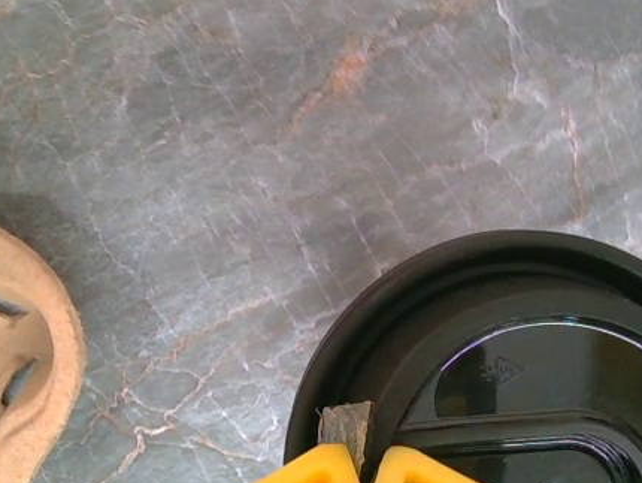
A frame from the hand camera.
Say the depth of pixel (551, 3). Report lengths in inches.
8.5

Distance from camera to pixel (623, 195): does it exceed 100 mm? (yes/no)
yes

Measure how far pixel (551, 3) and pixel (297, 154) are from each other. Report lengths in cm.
11.0

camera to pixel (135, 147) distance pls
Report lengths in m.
0.217

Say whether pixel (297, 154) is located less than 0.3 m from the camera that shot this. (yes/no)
yes

